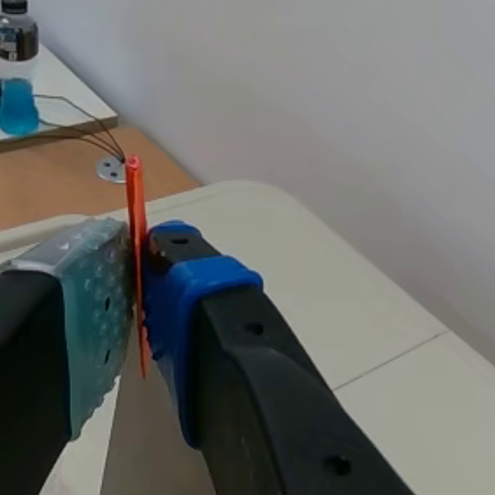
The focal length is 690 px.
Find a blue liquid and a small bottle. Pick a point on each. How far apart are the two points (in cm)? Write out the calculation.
Blue liquid: pixel (14, 106), depth ~ 114.2 cm
Small bottle: pixel (14, 30), depth ~ 104.8 cm
Difference in the image plane ~ 10.2 cm
Depth difference = 114.2 - 104.8 = 9.4 cm
Straight-line distance = sqrt(difference in the image plane**2 + depth difference**2) = sqrt(10.2**2 + 9.4**2) = 13.9 cm
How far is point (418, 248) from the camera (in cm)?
79.3
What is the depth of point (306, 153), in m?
0.902
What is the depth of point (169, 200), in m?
0.697
